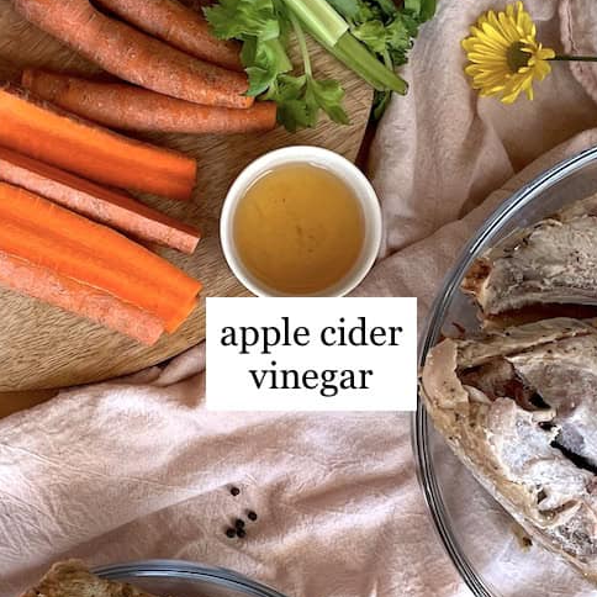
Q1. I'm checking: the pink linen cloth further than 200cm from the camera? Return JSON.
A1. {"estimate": false}

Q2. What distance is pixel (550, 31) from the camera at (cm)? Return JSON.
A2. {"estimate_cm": 94.9}

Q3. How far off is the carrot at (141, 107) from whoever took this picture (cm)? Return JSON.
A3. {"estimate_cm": 91.3}

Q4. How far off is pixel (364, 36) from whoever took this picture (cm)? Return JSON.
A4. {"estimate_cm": 91.8}

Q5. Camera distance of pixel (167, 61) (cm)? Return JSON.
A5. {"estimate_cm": 91.3}

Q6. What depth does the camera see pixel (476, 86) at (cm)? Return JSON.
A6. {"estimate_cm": 93.6}

